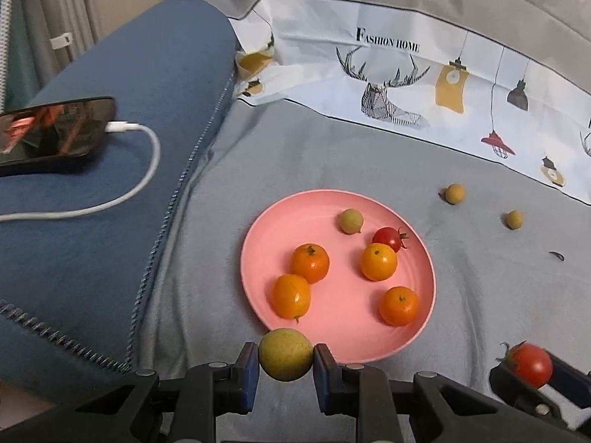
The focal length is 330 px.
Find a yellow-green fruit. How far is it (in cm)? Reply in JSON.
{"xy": [285, 350], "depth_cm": 13.1}
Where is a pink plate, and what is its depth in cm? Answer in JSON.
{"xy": [342, 317], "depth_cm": 31.4}
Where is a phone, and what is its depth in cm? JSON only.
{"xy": [56, 138], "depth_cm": 18.7}
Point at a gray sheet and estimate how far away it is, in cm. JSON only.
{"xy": [519, 297], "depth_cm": 34.5}
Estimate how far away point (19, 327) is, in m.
0.147
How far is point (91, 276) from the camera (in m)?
0.199
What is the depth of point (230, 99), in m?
0.480
